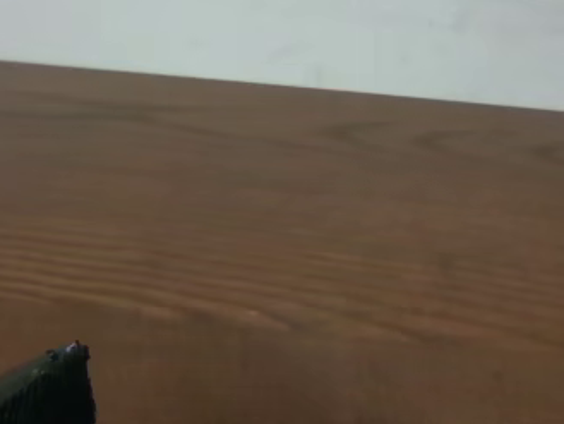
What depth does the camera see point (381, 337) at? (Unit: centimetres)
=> 32.5 centimetres
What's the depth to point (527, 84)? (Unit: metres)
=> 0.571 metres
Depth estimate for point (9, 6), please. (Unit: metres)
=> 0.634 metres
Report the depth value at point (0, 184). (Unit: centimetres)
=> 45.9 centimetres
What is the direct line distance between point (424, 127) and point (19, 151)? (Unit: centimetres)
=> 36.9 centimetres
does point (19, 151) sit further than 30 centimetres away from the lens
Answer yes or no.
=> yes
